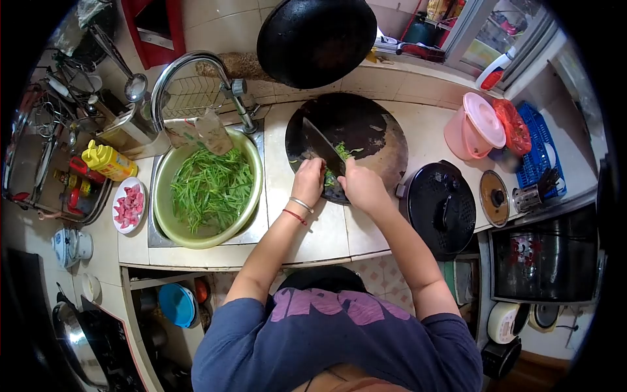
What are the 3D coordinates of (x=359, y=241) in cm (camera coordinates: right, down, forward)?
(13.5, 9.6, 49.0)

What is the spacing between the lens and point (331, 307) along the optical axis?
24.4 cm

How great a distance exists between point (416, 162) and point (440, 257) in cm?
28.7

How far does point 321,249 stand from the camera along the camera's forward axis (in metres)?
0.480

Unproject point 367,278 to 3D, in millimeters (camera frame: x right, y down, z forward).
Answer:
(435, 538, 1311)

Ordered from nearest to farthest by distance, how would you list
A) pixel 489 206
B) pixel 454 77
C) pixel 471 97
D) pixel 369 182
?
pixel 369 182, pixel 471 97, pixel 454 77, pixel 489 206

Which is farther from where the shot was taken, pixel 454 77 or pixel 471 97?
pixel 454 77

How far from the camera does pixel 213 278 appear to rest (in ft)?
4.102

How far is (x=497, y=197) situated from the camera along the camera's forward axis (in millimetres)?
506

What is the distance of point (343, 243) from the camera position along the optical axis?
487mm

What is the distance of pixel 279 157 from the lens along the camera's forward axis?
52.7cm

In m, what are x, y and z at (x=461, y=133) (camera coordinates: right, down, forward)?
(0.481, -0.216, 0.451)

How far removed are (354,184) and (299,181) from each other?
128 millimetres

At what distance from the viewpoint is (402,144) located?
50.6 centimetres

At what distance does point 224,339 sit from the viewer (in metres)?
0.195

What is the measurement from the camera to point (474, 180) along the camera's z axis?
2.094ft

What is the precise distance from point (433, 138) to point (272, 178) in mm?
549

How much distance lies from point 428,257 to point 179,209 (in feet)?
2.240

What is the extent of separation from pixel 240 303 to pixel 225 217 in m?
0.320

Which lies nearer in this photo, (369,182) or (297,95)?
(369,182)

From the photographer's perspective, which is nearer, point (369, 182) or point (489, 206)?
point (369, 182)

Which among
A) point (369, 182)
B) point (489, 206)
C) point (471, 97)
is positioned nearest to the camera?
point (369, 182)

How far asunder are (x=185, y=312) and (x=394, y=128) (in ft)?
4.421
